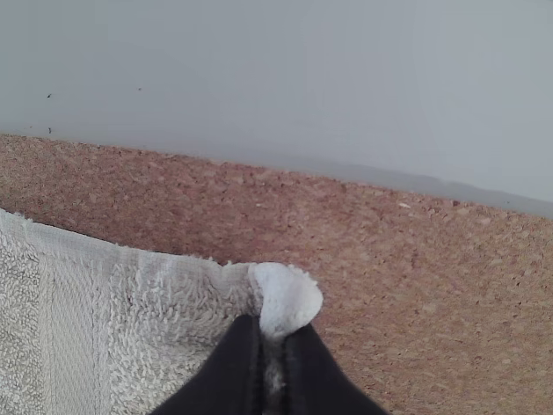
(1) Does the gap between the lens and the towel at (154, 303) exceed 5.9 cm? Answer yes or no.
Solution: Yes
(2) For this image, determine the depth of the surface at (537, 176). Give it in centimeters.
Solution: 9.7 cm, roughly.
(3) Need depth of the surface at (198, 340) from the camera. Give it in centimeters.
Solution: Depth: 10.9 cm.
